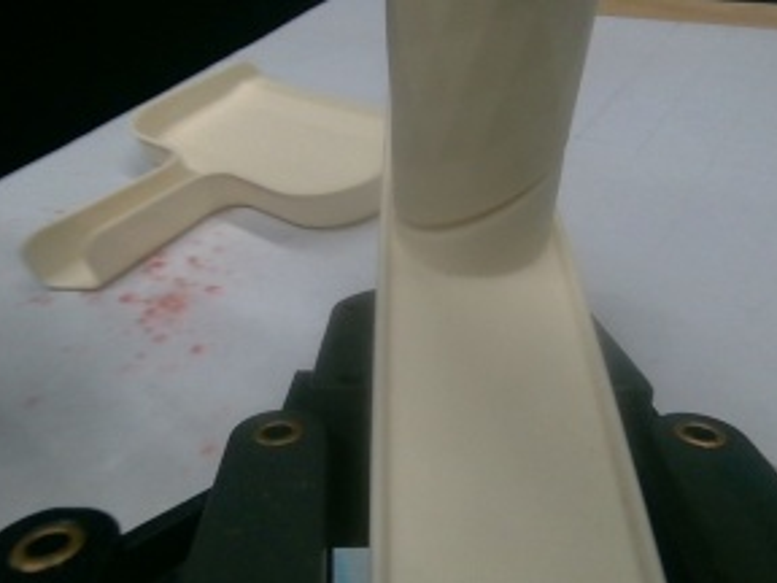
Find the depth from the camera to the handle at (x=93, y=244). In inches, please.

~9.2 inches

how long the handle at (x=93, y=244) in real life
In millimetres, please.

~83 millimetres

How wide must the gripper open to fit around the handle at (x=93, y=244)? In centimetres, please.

~3.0 centimetres

